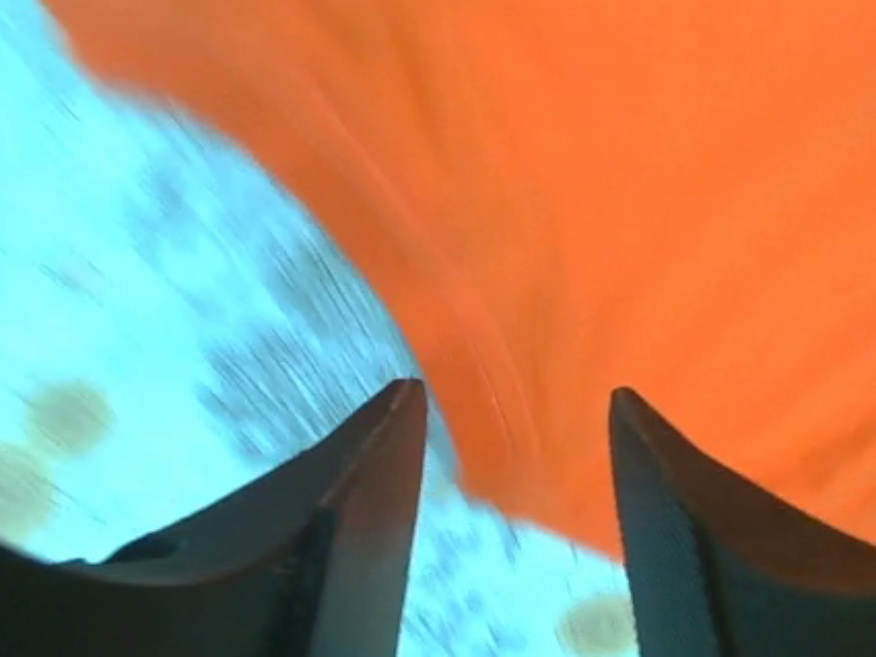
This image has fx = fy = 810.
<question>What forward distance along the approach axis separates the fingertips from the orange cloth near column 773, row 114?</question>
<answer>10.7cm.</answer>
<question>How big is the sideways gap from the hand to the orange cloth, and which way?</question>
<answer>7.4cm to the right, more or less.</answer>
